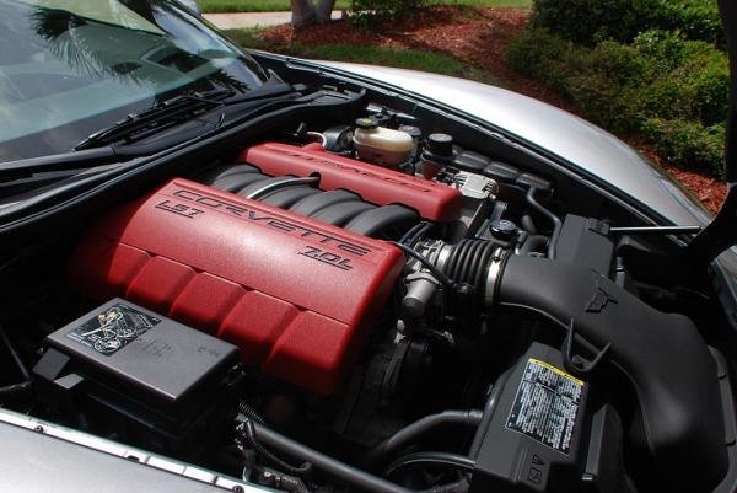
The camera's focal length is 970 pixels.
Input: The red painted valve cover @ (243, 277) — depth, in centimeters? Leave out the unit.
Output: 134.2
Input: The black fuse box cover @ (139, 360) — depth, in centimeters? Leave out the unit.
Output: 123.3
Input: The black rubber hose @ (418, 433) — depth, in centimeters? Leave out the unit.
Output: 129.6
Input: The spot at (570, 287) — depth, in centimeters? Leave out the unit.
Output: 134.3
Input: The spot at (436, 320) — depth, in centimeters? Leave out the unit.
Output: 139.4
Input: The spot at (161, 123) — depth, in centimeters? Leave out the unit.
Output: 156.5
